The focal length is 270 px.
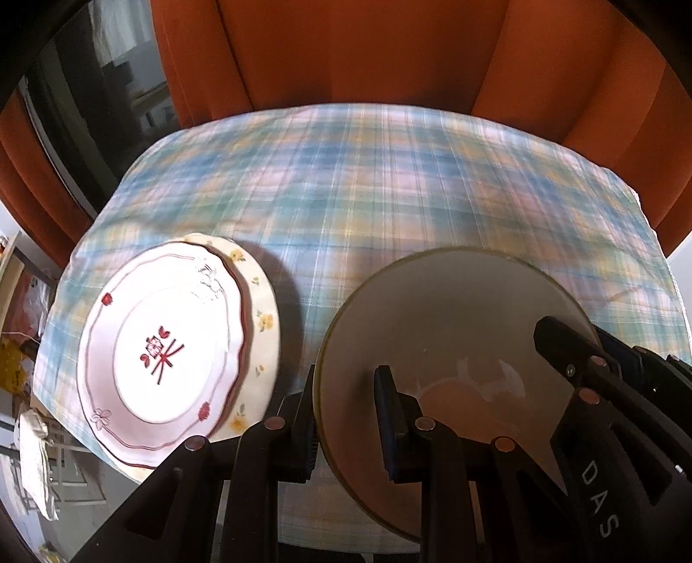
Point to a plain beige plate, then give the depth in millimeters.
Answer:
[454, 312], 131 millimeters

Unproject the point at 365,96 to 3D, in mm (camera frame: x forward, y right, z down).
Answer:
(413, 34, -349)

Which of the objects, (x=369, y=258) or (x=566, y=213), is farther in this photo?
(x=566, y=213)

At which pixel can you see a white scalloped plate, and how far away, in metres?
(163, 351), 0.169 metres

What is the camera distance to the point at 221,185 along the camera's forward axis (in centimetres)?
31.0

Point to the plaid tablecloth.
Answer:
(390, 182)

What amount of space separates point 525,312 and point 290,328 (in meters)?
0.165

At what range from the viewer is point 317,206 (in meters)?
0.277

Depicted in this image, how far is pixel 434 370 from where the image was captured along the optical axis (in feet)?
0.452

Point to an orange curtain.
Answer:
(368, 51)

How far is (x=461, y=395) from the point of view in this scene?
0.136m

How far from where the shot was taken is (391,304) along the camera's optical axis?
0.401 feet

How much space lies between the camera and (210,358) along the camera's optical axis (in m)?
0.164

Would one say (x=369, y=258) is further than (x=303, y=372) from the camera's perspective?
Yes

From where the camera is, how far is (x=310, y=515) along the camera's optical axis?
12.8cm

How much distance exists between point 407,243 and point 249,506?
23.8 centimetres

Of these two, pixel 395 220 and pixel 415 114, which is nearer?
pixel 395 220

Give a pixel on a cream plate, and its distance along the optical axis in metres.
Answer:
(259, 294), 0.174 metres

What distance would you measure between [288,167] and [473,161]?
0.262m

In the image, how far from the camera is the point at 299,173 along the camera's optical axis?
0.312m

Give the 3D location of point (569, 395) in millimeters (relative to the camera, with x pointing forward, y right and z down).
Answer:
(90, 114, 55)

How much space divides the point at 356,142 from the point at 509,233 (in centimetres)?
24.2
